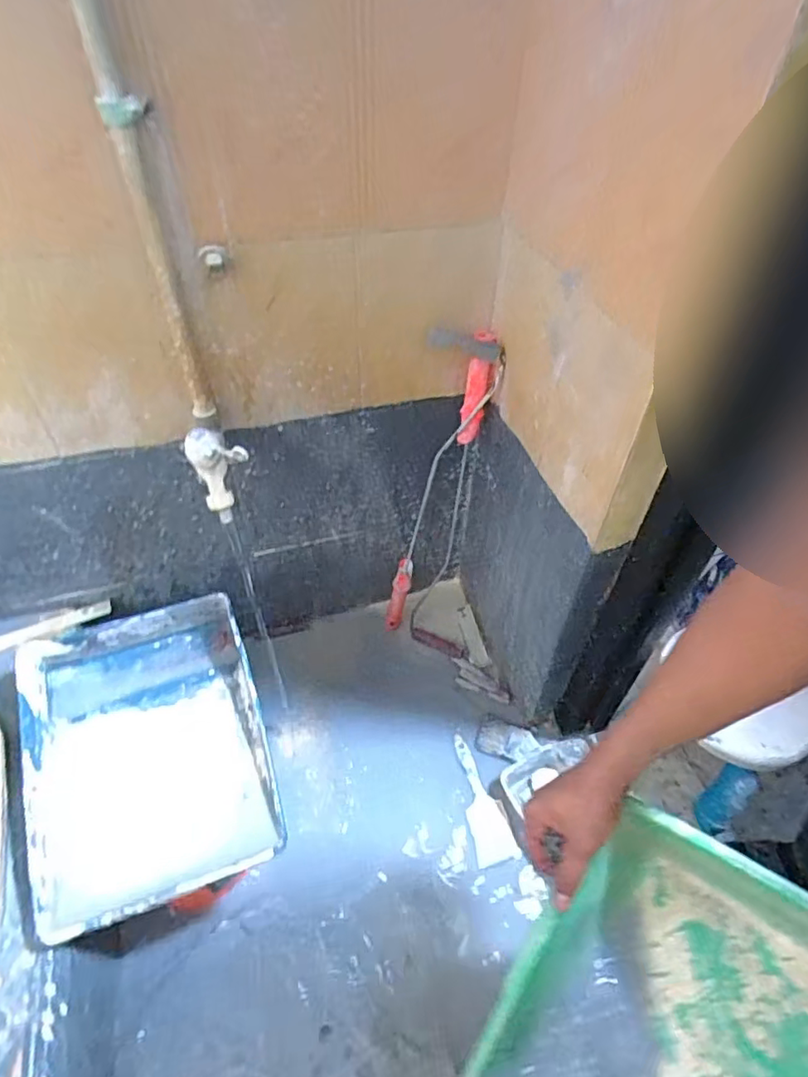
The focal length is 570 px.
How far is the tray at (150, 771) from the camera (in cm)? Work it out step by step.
Opposite edges: (97, 624), (168, 904)
Real span ≈ 37.3 cm
Apparent span = sqrt((168 - 97)^2 + (904 - 624)^2) = 289 px
Distance from the camera = focal length * real span / apparent span = 570 * 37.3 / 289 = 73.6 cm
